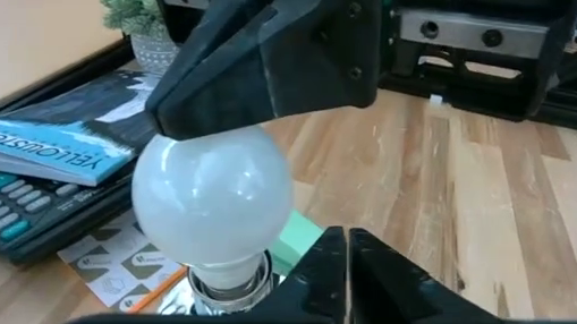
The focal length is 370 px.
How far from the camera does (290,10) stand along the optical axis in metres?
0.118

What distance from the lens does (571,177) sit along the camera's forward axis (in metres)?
0.365

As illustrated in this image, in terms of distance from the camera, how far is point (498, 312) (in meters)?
0.242

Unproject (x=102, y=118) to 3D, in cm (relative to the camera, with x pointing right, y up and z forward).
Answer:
(-18.0, 4.2, 36.3)

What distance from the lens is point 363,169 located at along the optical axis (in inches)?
14.08

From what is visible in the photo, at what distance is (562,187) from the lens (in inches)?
13.82

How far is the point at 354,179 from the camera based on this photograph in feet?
1.131

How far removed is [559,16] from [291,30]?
76mm

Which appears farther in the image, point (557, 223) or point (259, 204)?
point (557, 223)

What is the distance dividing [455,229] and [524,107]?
0.202m

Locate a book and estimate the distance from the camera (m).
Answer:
(43,148), 0.301 m

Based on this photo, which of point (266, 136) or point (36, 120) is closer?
point (266, 136)

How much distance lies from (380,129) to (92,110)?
0.304 metres

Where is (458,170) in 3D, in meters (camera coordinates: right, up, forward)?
(0.172, -0.009, 0.364)

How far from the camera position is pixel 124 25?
0.411m

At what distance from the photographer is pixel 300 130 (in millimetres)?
404

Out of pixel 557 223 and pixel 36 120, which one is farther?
pixel 36 120

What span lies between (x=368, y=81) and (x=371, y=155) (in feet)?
0.825

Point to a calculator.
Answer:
(14, 209)
